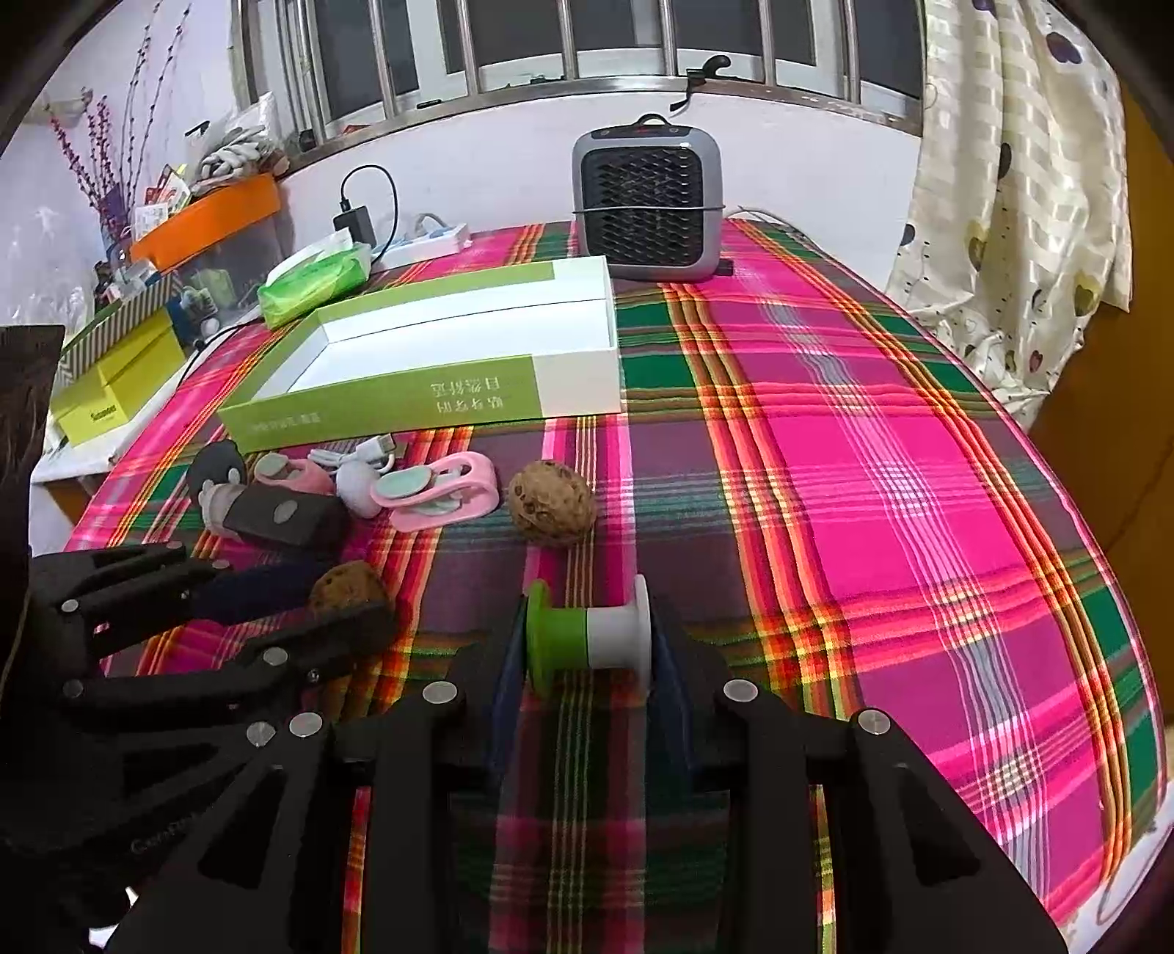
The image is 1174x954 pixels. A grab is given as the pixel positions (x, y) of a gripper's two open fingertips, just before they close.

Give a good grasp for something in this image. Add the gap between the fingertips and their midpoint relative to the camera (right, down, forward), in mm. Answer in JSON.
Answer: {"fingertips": [[486, 532], [622, 503]], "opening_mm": 50, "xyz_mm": [-10, 9, 162]}

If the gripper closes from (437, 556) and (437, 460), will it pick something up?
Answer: Yes

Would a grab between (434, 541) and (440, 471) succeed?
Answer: Yes

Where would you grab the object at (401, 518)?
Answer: [[426, 570], [440, 452]]

